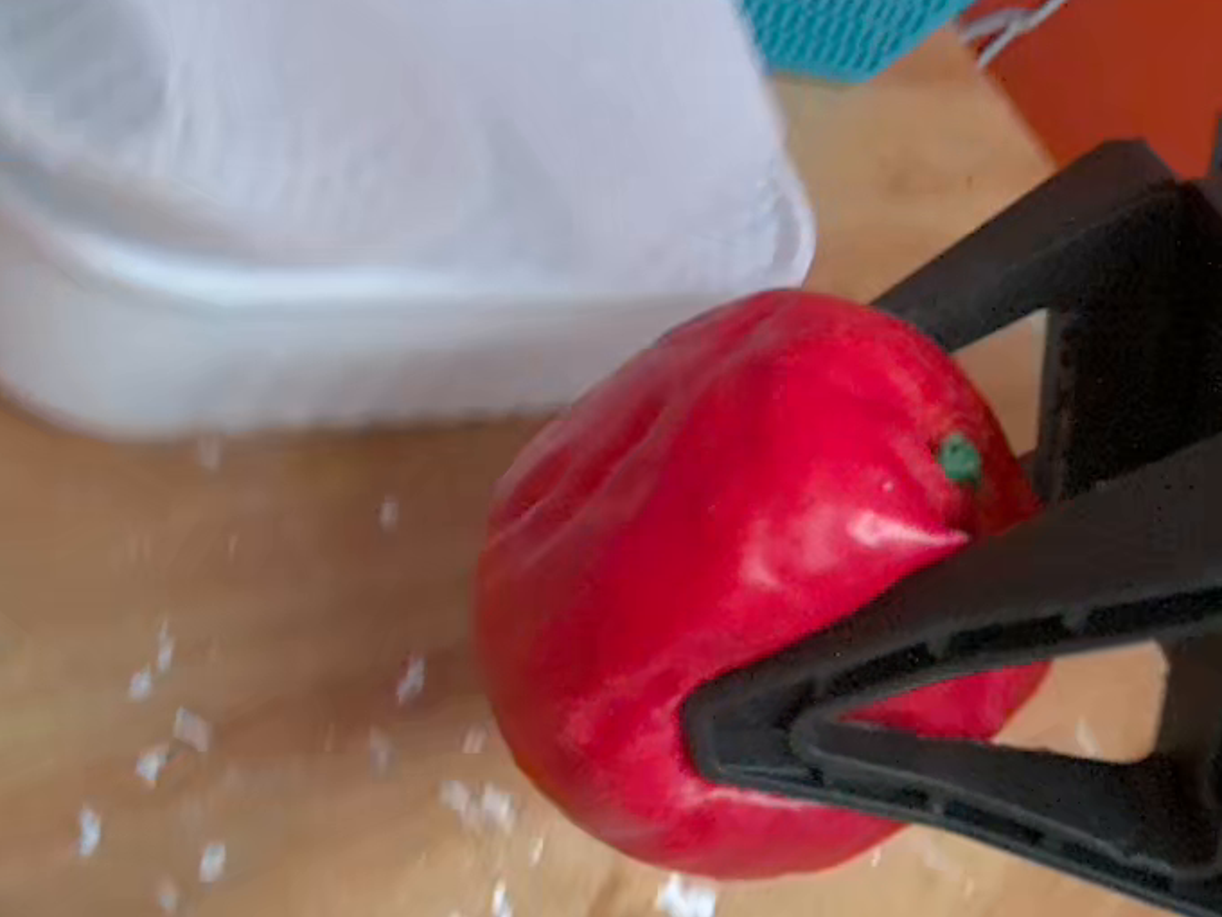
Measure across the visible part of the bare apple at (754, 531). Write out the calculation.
Actual span ≈ 8.4 cm
Opposite edges: (617, 849), (853, 303)
Span in pixels = √((853 - 617)² + (849 - 303)²) = 595 px
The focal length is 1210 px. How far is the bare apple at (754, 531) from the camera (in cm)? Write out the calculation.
Distance from the camera = focal length × actual span / span in pixels = 1210 × 8.4 / 595 = 17.1 cm
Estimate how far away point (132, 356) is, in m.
0.25
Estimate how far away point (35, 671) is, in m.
0.24
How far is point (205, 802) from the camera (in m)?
0.24
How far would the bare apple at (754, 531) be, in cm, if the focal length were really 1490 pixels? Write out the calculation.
Distance from the camera = focal length × actual span / span in pixels = 1490 × 8.4 / 595 = 21.0 cm
